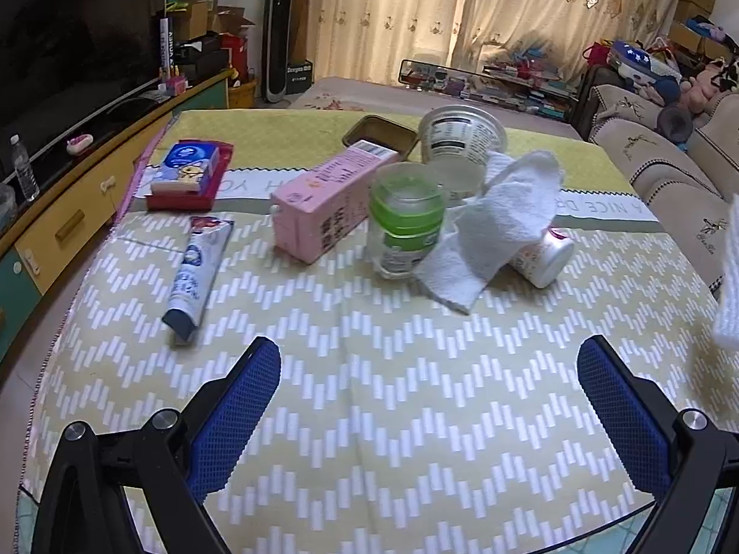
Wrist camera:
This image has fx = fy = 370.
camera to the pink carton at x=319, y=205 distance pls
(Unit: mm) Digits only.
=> 248
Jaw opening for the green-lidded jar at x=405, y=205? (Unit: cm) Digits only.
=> 5.0
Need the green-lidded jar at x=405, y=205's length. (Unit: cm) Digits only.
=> 8.4
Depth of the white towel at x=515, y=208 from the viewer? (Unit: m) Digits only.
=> 0.266
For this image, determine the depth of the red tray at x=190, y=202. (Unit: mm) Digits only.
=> 281
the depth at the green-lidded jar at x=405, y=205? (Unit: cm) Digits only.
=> 23.7
